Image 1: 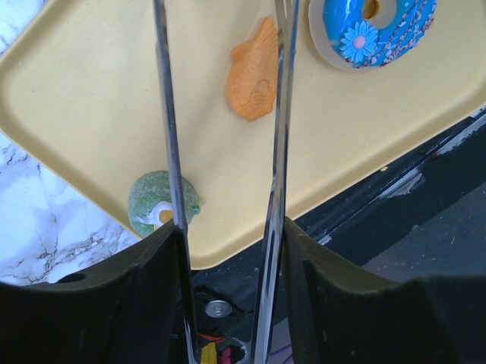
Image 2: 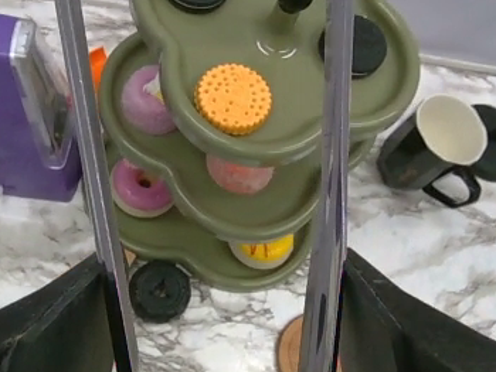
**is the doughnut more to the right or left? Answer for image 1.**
right

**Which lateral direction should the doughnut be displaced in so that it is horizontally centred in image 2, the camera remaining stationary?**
right

